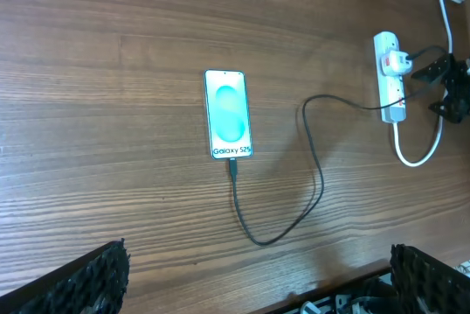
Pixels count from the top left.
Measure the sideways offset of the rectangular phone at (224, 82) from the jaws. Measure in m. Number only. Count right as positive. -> -0.067
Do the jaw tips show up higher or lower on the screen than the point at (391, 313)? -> higher
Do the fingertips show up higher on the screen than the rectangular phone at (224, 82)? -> no
